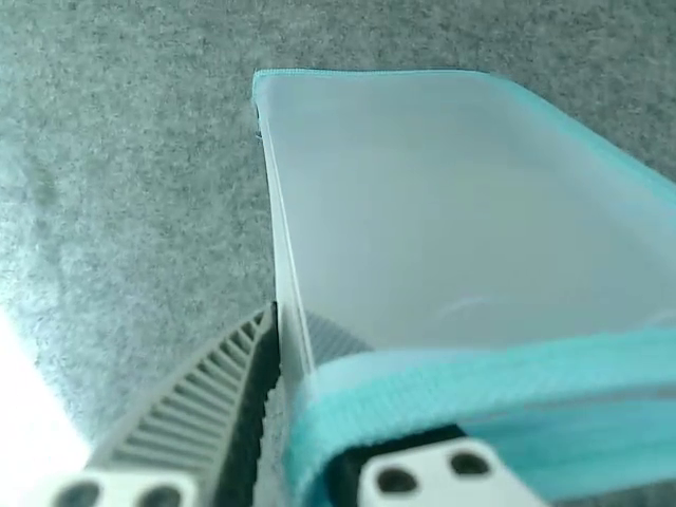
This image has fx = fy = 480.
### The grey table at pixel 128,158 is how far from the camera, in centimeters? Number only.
22.6

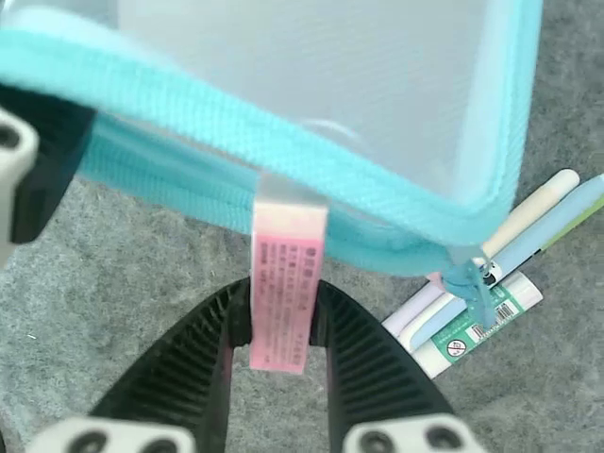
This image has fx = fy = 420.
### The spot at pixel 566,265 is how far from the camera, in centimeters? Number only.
23.2

